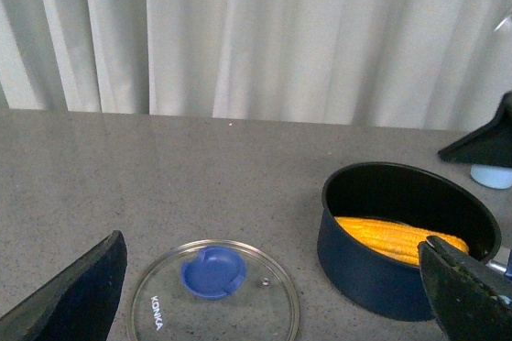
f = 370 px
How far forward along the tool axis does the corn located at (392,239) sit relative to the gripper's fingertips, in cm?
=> 20.9 centimeters
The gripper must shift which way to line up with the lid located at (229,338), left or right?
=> Left
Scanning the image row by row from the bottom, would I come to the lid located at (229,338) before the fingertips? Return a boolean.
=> True
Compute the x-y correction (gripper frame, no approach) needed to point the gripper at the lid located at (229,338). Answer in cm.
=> Left: 1.4 centimeters, then down: 22.8 centimeters
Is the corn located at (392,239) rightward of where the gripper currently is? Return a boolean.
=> True
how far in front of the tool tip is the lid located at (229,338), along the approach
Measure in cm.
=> 13.2 centimeters
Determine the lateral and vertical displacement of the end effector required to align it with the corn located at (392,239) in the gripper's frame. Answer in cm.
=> Right: 15.2 centimeters, then down: 17.9 centimeters
